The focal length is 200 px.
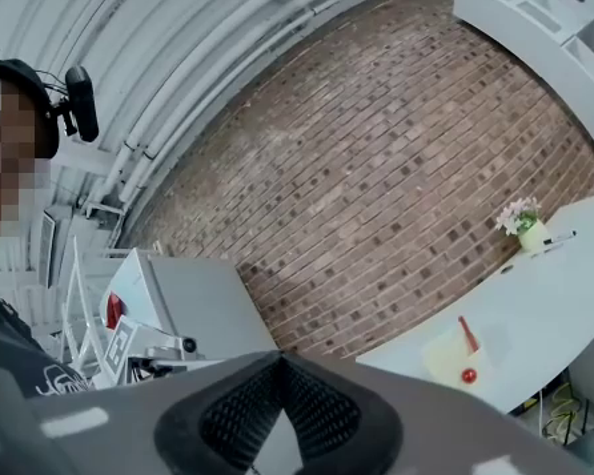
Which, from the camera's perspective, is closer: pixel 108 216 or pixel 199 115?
pixel 199 115

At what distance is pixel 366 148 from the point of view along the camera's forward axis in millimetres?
935

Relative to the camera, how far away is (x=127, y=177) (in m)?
1.35

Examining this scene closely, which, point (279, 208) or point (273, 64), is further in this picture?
point (273, 64)

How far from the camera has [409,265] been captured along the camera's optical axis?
82.0cm

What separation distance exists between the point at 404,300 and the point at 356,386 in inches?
35.25

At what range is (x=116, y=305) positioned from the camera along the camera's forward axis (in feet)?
1.84

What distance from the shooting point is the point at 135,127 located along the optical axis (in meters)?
1.01

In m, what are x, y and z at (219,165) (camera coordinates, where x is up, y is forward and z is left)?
(0.494, 1.273, 0.520)

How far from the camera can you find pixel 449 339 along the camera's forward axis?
1.646ft

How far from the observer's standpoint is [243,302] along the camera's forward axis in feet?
3.06

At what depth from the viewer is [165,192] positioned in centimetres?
148.5

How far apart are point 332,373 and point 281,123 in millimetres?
1290

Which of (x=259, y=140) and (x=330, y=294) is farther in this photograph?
(x=259, y=140)

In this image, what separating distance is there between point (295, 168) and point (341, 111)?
407 millimetres

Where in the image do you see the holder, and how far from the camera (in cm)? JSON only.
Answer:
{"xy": [454, 353], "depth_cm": 43.8}

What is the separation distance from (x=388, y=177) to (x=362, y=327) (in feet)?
2.30

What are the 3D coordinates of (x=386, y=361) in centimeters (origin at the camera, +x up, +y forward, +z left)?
(-45.7, 64.9, -34.5)
